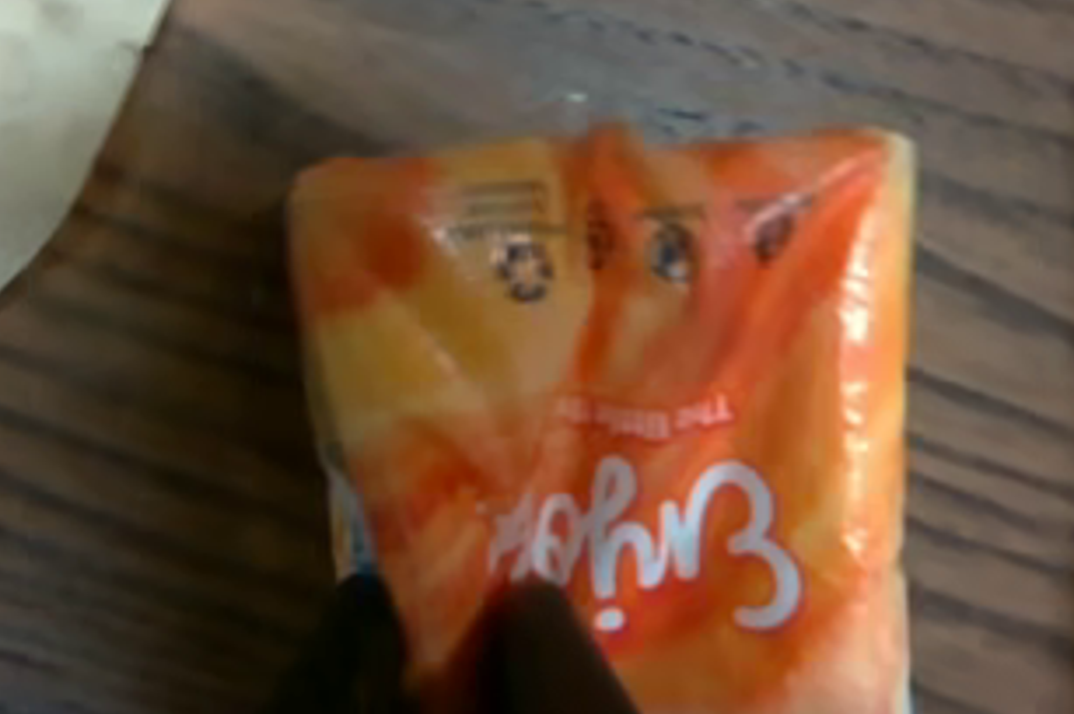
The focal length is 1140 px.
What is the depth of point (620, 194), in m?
0.087
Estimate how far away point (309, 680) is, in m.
0.074
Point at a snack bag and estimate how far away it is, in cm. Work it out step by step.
Position in the image: (603, 313)
Endpoints: (334, 493), (900, 493)
Size in pixels = 900 - 334 = 566 px
Real size ≈ 4.3 cm
Depth = focal length * real size / size in pixels = 1140 * 4.3 / 566 = 8.7 cm
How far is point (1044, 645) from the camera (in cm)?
11.6
